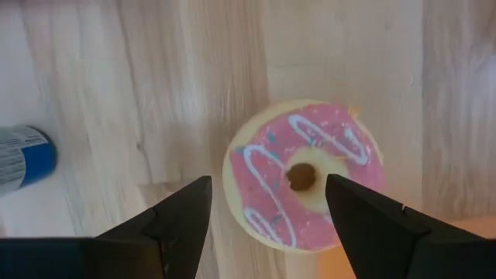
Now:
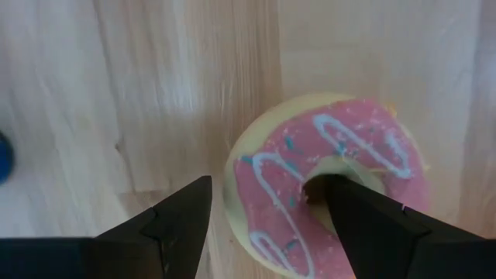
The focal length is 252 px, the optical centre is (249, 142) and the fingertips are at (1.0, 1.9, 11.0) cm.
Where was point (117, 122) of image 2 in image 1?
[138, 125]
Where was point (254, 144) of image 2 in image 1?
[245, 139]
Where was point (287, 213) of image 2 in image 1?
[272, 193]
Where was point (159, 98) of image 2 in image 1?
[172, 104]
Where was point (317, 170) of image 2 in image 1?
[295, 158]
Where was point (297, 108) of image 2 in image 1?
[278, 111]
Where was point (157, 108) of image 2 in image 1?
[171, 112]
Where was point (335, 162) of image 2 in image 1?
[308, 152]
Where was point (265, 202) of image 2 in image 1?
[254, 185]
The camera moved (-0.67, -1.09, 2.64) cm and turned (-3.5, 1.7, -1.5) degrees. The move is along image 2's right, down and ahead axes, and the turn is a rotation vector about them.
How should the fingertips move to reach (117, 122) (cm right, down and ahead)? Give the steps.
Match in image 1: (138, 125)
Lens distortion: small
Corrected for the turn = (138, 125) rotated by (3.5, -1.7, 1.5) degrees = (129, 106)
Shift in y = 106 - 122 = -16 px
Pixels from centre = 106 - 142 = -36 px
Depth = (focal length * move down - pixels from centre * move ahead) / shift = (252 * (-1.09) - (-36) * 2.64) / (-16) = (-274.68 - (-95.04)) / (-16) = -179.64 / (-16) = 11.2 cm
Right of the camera = (x - centre x) * depth / focal length = (117 - 249) * 11.2 / 252 = -5.9 cm
Down from the camera = (y - centre y) * depth / focal length = (122 - 142) * 11.2 / 252 = -0.9 cm
Offset = (right, down, depth) - fingertips = (-5.9, -0.9, 11.2) - (1.0, 1.9, 11.0) = (-6.9, -2.8, 0.2) cm
Between the fingers? no
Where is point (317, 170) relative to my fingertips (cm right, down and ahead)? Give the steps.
Match in image 1: (295, 158)
Lens distortion: small
Corrected for the turn = (295, 158) rotated by (3.5, -1.7, 1.5) degrees = (287, 144)
Shift in x = 287 - 317 = -30 px
Pixels from centre = 287 - 249 = 38 px
Depth = (focal length * move right - pixels from centre * move ahead) / shift = (252 * (-0.67) - 38 * 2.64) / (-30) = (-168.84 - 100.32) / (-30) = -269.16 / (-30) = 9.0 cm
Right of the camera = (x - centre x) * depth / focal length = (317 - 249) * 9.0 / 252 = 2.4 cm
Down from the camera = (y - centre y) * depth / focal length = (170 - 142) * 9.0 / 252 = 1.0 cm
Offset = (right, down, depth) - fingertips = (2.4, 1.0, 9.0) - (1.0, 1.9, 11.0) = (1.4, -0.9, -2.0) cm
Between the fingers? maybe
